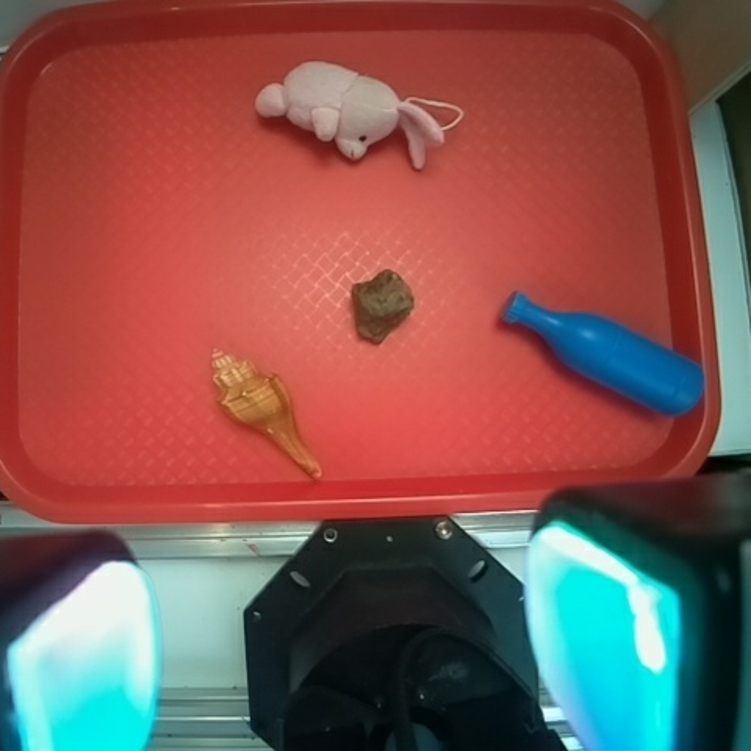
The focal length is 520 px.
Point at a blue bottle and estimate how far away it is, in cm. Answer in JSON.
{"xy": [606, 355], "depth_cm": 28.1}
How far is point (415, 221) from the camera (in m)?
0.296
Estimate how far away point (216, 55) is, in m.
0.295
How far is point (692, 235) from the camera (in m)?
0.287
